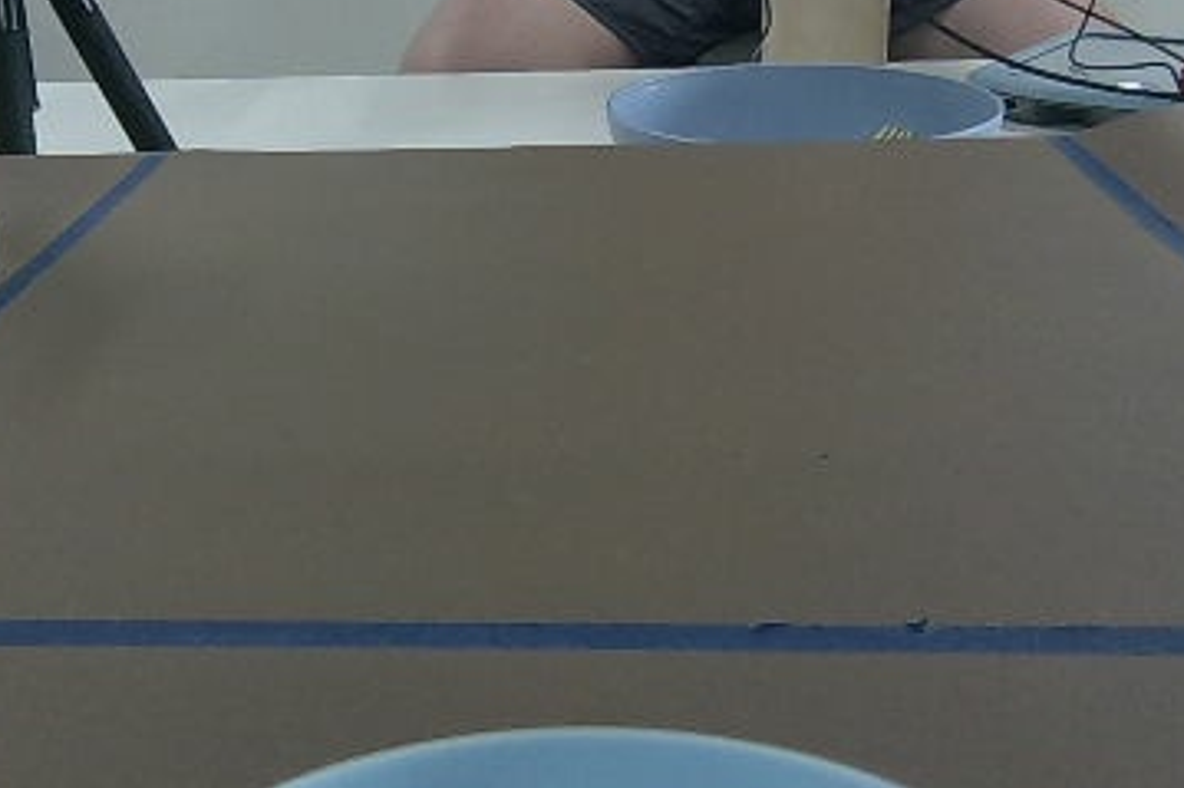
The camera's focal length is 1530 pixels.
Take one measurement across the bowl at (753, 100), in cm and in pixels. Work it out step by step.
Actual size ≈ 19.6 cm
Edge pixels: (608, 103), (1000, 103)
Apparent size = 1000 - 608 = 392 px
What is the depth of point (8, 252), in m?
0.57
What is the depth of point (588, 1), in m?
1.44
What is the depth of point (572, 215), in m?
0.58
